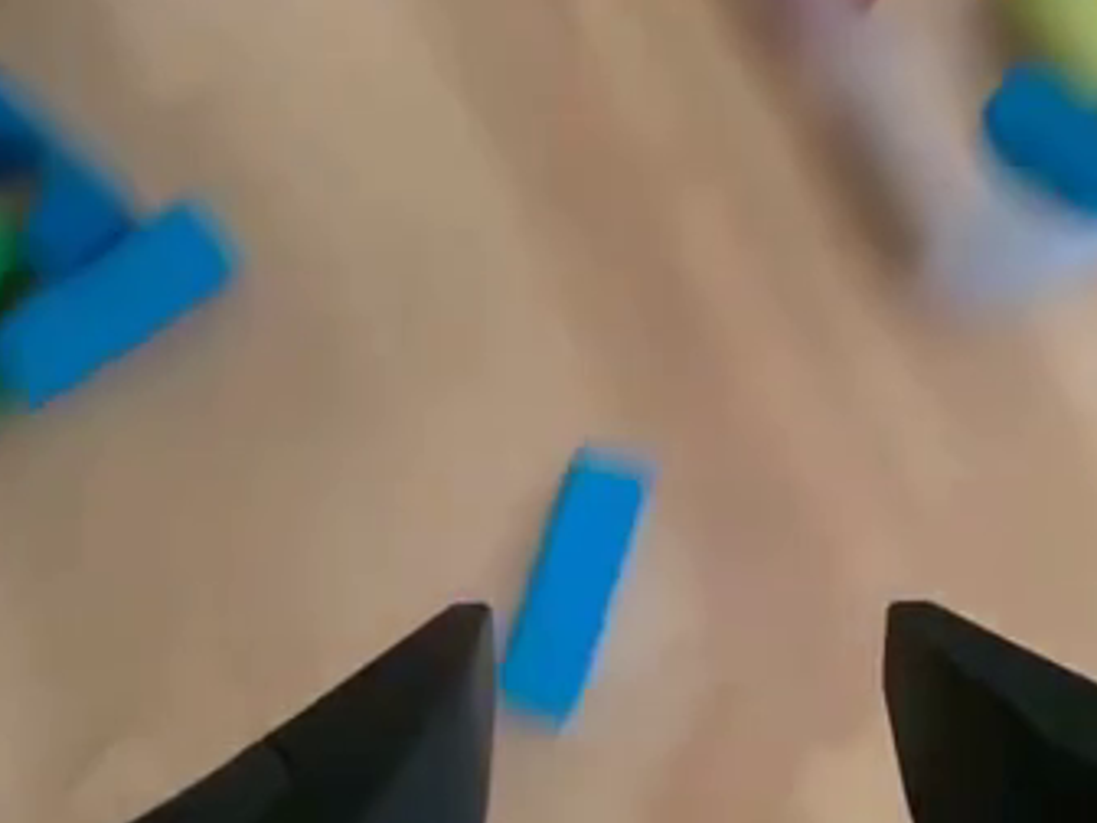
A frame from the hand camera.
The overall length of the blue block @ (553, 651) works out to 0.078m.
